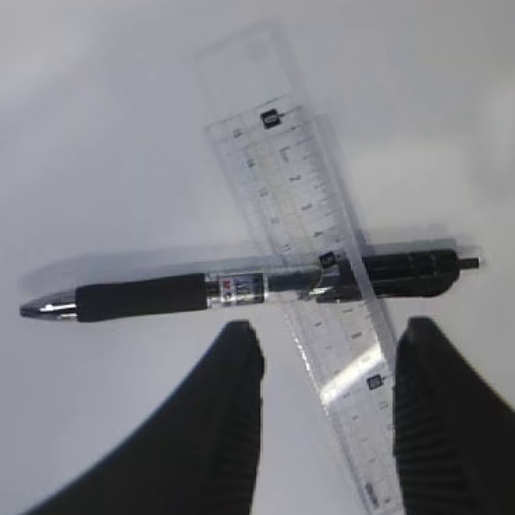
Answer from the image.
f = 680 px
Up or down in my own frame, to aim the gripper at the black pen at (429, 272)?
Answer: In the end effector's frame, the vertical direction toward the black pen at (429, 272) is down.
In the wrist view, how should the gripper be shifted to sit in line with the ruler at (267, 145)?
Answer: Go 0.015 m to the left and 0.003 m up.
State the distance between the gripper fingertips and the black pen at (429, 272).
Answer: The fingertips are 0.115 m from the black pen at (429, 272).
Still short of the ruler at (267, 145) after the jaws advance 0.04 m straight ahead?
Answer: yes
